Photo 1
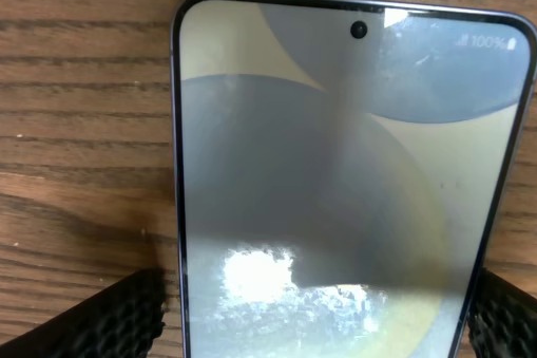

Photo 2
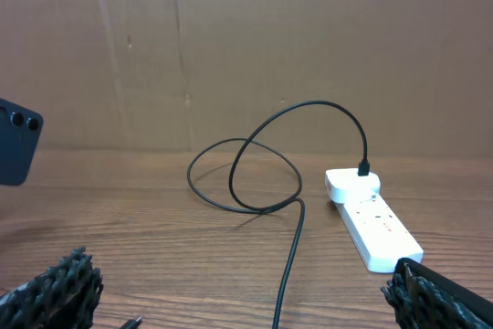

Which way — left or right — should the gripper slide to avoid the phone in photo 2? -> Right.
